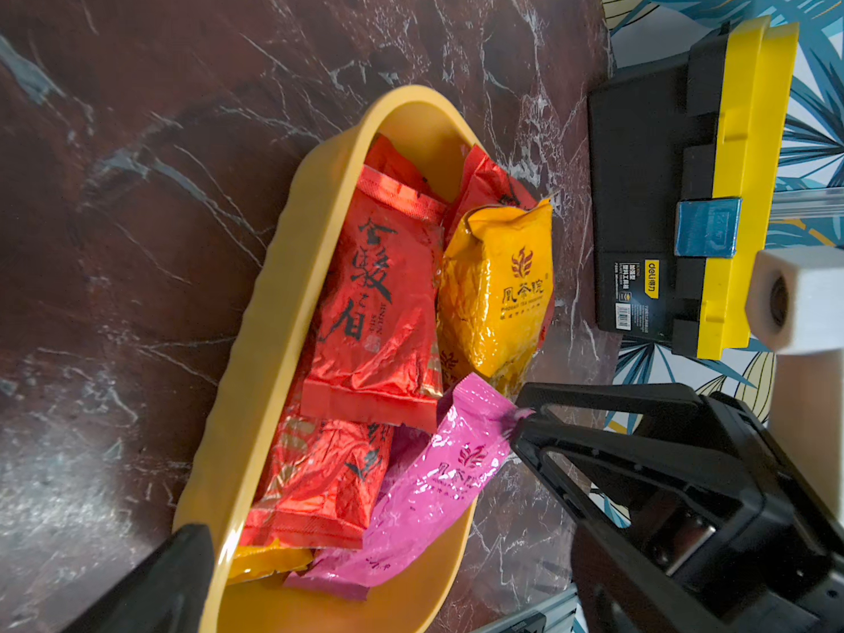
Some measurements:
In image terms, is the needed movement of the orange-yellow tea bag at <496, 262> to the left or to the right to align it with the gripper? Left.
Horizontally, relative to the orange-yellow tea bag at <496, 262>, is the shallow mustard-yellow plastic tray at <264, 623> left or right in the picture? Left.
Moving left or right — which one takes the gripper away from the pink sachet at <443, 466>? Left.
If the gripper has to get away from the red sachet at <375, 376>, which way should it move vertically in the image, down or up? Down.
